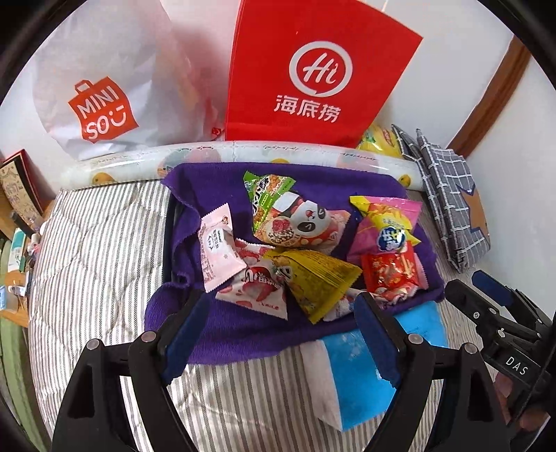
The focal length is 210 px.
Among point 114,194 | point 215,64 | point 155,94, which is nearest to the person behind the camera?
point 155,94

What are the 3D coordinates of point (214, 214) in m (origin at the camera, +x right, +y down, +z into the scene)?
(-0.069, -0.023, 0.211)

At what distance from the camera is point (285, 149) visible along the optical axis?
0.871ft

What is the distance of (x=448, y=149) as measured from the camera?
0.41m

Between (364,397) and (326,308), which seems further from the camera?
(326,308)

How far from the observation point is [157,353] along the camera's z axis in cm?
6.1

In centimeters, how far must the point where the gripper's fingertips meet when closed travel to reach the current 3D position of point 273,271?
7.2

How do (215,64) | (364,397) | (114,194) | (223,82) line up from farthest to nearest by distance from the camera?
(223,82)
(215,64)
(114,194)
(364,397)

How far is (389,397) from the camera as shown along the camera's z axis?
12.9 cm

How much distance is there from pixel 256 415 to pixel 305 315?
0.375ft

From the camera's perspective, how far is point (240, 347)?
15.0 centimetres

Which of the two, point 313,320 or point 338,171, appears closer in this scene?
point 313,320

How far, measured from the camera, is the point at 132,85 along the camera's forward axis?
143 millimetres

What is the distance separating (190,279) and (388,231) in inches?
8.46

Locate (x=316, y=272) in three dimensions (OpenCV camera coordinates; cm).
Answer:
(3.0, 3.0, 18.1)

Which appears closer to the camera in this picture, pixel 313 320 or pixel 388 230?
pixel 313 320

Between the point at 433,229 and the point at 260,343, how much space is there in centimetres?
38.1

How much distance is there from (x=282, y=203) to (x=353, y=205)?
0.14 m

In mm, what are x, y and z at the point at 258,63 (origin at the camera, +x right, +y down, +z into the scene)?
(-29, -208, 195)

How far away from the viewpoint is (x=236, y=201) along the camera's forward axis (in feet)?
0.84

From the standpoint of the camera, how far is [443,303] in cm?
26.4

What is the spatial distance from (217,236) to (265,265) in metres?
0.05

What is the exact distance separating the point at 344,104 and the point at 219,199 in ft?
0.72

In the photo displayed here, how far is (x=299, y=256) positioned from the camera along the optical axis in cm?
18.3

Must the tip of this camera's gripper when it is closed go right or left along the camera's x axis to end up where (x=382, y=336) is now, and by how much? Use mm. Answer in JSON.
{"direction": "right", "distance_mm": 41}

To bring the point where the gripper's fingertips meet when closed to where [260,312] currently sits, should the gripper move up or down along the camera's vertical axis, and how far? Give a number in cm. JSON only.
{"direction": "down", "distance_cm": 3.7}

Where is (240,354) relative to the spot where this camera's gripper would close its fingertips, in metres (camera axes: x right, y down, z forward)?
(-0.033, 0.059, 0.020)
